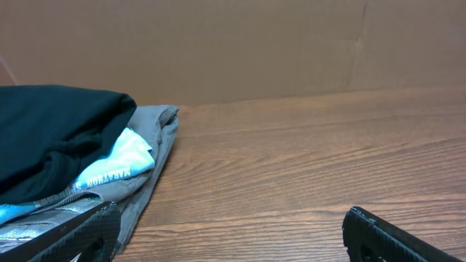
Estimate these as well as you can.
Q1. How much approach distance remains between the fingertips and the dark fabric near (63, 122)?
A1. 0.187 m.

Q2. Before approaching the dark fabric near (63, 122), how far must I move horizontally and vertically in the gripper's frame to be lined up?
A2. Shift 0.206 m left and 0.042 m down.

